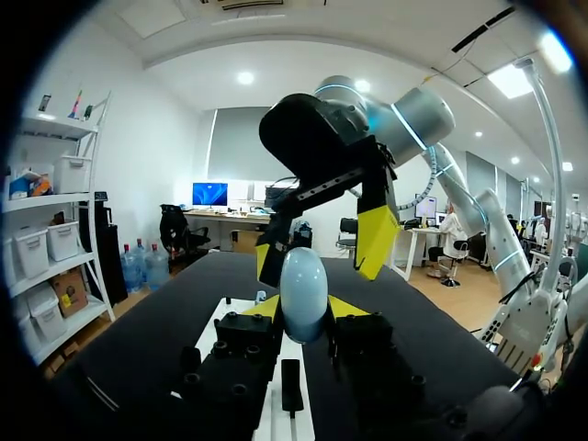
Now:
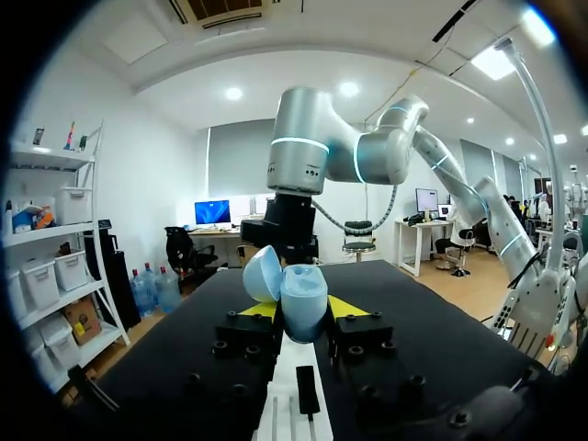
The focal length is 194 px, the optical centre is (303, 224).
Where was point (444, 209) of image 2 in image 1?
[441, 218]
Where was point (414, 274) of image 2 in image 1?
[404, 278]
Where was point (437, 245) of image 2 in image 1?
[430, 253]
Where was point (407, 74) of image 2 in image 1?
[421, 80]
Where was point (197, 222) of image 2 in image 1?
[194, 203]
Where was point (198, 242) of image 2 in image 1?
[193, 222]
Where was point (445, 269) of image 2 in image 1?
[435, 277]
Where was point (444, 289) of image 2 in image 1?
[433, 297]
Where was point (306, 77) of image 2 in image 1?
[319, 70]
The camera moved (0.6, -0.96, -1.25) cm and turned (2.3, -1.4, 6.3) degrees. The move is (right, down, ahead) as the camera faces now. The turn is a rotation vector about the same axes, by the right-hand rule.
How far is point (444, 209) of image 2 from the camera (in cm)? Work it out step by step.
In image 1: (441, 218)
Lens distortion: too large to triangulate
Depth: about 243.8 cm
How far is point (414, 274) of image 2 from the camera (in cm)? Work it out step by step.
In image 1: (404, 278)
Lens distortion: too large to triangulate
Depth: about 212.8 cm
